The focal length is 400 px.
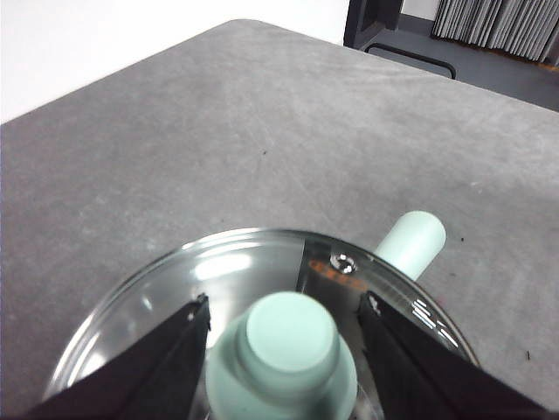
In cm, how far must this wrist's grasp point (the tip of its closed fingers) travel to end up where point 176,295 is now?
8.0

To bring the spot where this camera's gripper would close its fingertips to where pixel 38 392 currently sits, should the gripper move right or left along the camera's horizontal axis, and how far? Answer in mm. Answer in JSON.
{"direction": "left", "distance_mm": 170}

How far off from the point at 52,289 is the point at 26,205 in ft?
0.381

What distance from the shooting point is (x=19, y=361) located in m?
0.285

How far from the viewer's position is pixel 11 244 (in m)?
0.359

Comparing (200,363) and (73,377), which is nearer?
(200,363)

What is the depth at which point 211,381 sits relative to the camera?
0.422ft

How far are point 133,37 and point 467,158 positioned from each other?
520mm

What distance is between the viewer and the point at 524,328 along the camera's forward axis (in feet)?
1.126

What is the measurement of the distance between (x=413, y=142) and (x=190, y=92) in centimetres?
32.5

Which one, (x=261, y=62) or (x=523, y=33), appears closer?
(x=261, y=62)

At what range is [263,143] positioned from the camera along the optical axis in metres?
0.507

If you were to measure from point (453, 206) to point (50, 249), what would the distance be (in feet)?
1.359

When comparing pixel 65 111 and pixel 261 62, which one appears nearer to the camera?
pixel 65 111

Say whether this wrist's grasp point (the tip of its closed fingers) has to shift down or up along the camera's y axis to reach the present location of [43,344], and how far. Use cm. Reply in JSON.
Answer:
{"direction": "down", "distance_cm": 7.0}

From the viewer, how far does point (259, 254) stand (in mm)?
204

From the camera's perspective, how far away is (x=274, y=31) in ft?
2.570

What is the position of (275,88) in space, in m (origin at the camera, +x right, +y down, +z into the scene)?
(-0.016, -0.188, 0.614)

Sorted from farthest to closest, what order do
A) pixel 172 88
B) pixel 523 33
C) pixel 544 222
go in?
1. pixel 523 33
2. pixel 172 88
3. pixel 544 222

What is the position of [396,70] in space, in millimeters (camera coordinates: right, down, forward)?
(195, -247, 702)

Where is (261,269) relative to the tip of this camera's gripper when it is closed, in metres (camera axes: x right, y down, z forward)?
(-0.014, 0.001, 0.082)

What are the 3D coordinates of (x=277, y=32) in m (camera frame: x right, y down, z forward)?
(-0.017, -0.346, 0.777)

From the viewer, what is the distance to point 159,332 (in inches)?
3.76

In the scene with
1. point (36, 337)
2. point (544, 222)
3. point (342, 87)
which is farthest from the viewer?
point (342, 87)

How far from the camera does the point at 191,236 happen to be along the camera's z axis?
0.386 meters

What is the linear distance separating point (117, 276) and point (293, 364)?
0.276 meters

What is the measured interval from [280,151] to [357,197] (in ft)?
0.383
